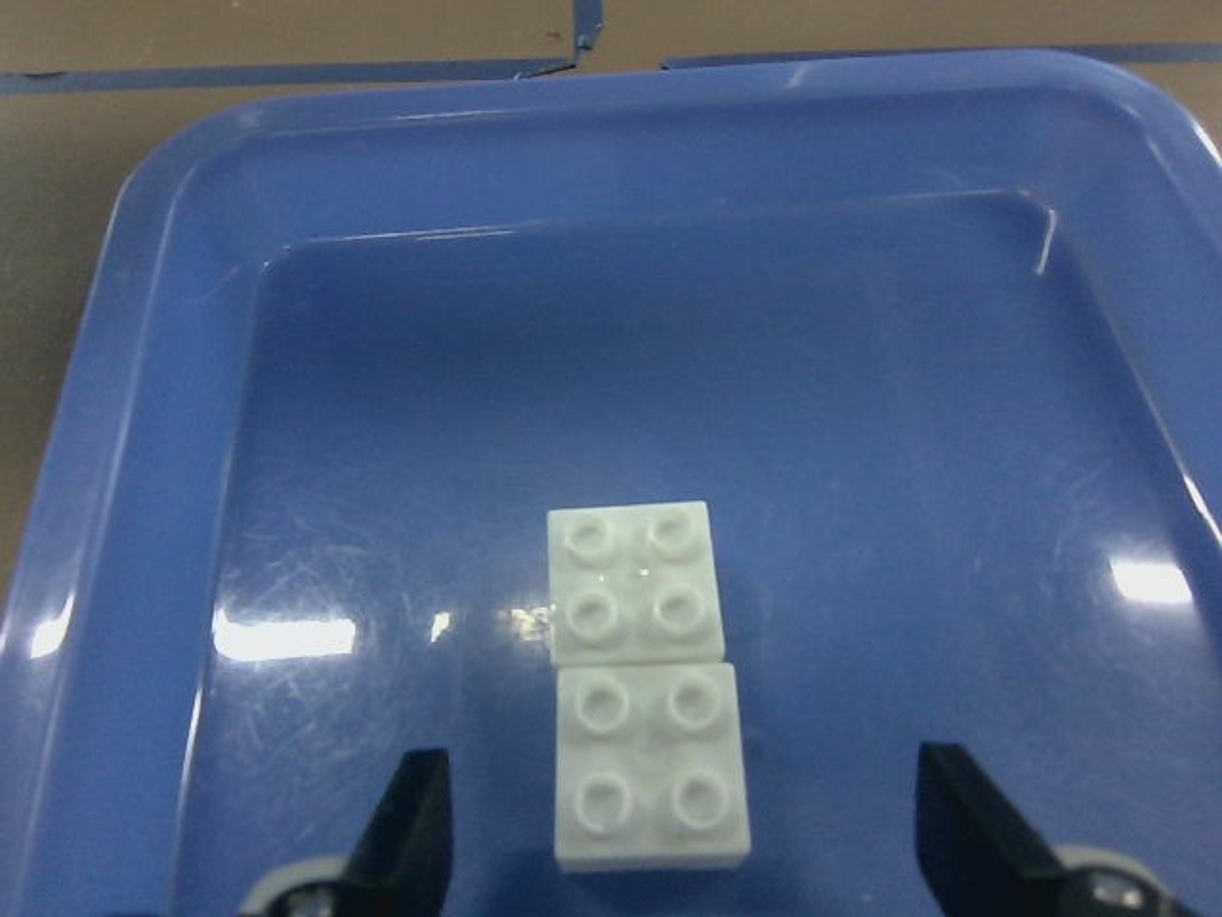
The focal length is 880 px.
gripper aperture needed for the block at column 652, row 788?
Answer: 0.032 m
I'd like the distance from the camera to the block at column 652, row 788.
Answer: 0.149 m
